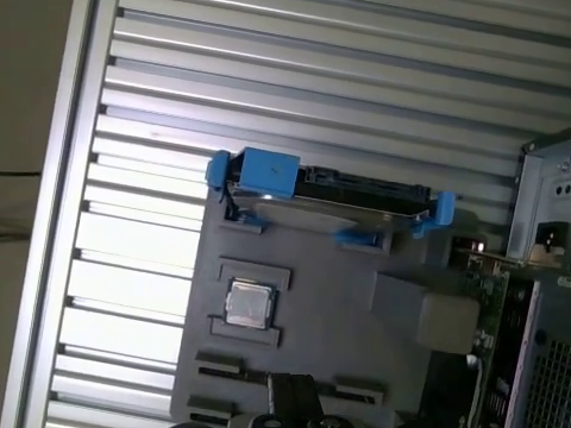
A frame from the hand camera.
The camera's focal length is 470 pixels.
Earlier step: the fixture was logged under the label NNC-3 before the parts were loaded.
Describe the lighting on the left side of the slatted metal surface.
Bright, with overexposed glare
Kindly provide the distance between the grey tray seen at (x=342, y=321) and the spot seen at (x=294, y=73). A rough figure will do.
~0.20 m
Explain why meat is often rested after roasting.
Resting lets the juices redistribute so the meat stays moist when it is cut.
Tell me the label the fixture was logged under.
The fixture was logged under the label NNC-3.
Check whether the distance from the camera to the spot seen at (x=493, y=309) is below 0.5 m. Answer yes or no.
yes
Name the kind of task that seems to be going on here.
Computer assembly or disassembly
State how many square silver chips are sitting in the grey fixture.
There is one square silver chip in the fixture.
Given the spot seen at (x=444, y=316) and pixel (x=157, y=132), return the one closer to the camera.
the spot seen at (x=444, y=316)
